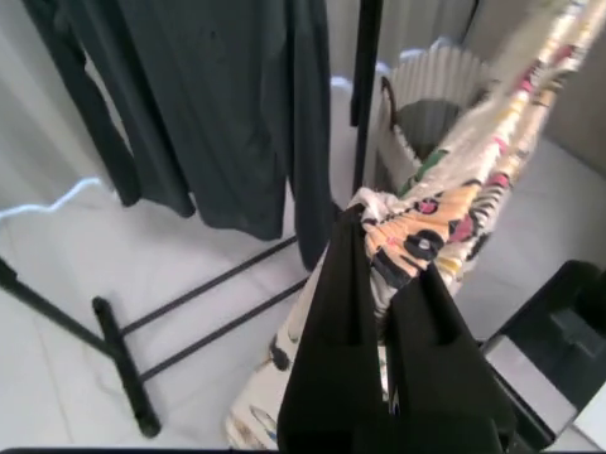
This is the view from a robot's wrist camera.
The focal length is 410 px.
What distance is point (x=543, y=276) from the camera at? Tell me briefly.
I'd estimate 1.169 metres.
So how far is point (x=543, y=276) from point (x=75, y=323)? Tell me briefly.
Roughly 1.213 metres.
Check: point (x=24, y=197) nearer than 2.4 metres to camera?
Yep.
